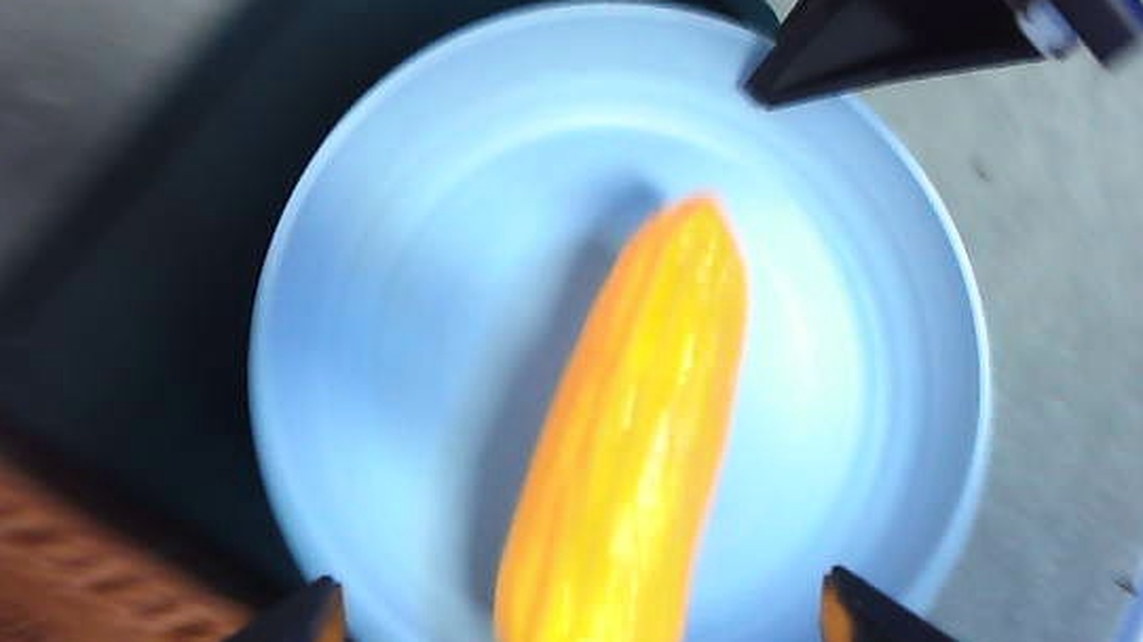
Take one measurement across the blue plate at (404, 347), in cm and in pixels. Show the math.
True span ≈ 20.1 cm
Edges: (250, 382), (987, 382)
Apparent span = 987 − 250 = 737 px
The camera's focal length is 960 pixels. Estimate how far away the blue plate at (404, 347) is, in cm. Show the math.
Depth = focal length × true span / apparent span = 960 × 20.1 / 737 = 26.2 cm
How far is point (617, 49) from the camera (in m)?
0.290
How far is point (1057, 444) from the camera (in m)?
0.364
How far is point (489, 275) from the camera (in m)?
0.298
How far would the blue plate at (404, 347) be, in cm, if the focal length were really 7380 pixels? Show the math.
Depth = focal length × true span / apparent span = 7380 × 20.1 / 737 = 201.3 cm
